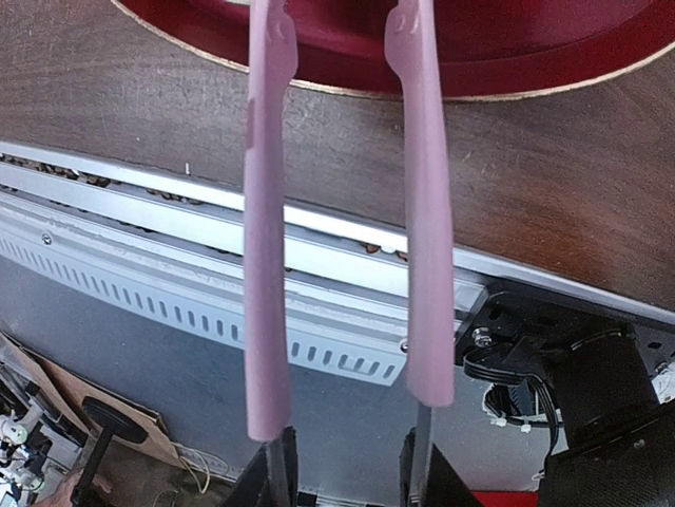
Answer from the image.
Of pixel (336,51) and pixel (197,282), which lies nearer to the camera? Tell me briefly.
Closer: pixel (336,51)

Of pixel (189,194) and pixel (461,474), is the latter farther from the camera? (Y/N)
Y.

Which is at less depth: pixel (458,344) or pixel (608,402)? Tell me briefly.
I'd say pixel (608,402).

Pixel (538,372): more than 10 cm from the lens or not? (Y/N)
Y.

